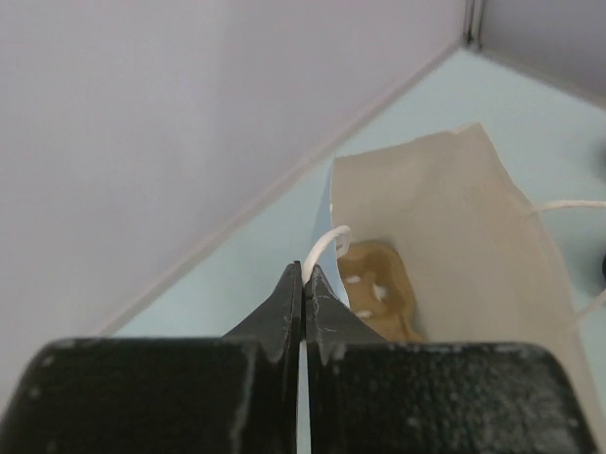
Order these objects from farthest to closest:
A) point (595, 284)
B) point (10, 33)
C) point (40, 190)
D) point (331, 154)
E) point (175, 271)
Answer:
point (331, 154), point (175, 271), point (595, 284), point (40, 190), point (10, 33)

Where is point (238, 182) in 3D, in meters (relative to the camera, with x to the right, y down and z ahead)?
(-0.111, -0.077, 0.651)

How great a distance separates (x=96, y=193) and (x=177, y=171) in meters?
0.113

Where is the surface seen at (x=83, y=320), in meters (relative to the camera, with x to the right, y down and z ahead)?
(-0.356, 0.152, 0.616)

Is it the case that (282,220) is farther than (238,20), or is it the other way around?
(282,220)

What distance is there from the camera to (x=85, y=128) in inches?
17.55

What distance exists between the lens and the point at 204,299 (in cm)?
64.0

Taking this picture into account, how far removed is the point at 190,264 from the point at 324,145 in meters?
0.332

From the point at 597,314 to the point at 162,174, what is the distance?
617 millimetres

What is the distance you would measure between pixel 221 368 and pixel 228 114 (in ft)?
1.849

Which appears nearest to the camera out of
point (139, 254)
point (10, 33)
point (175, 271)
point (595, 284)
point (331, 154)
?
point (10, 33)

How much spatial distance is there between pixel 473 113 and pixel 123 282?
0.687 metres

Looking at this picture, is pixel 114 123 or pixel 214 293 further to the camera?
pixel 214 293

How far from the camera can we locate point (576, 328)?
482 mm

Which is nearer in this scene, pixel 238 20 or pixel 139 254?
pixel 238 20

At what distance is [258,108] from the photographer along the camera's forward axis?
0.587 meters

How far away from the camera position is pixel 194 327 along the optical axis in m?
0.618

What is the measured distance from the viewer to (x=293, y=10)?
1.717 ft

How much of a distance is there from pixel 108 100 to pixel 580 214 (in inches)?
26.04

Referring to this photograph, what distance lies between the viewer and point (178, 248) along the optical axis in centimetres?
65.6

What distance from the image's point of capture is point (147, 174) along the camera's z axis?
1.746ft

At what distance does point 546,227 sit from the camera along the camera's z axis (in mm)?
558

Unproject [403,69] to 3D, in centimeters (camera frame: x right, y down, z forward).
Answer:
(19.8, -31.3, 75.2)
